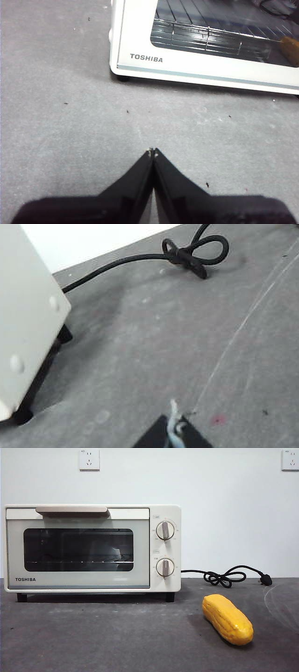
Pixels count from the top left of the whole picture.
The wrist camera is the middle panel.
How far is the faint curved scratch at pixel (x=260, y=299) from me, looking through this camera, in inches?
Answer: It's roughly 15.7 in from the lens.
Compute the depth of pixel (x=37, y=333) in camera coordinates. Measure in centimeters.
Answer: The depth is 42.8 cm.
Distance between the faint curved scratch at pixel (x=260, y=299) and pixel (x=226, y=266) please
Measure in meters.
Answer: Roughly 0.114 m.
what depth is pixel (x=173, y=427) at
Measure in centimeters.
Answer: That's 11.4 cm.
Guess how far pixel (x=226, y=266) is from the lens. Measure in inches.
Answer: About 19.6 in.
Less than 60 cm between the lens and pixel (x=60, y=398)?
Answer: yes
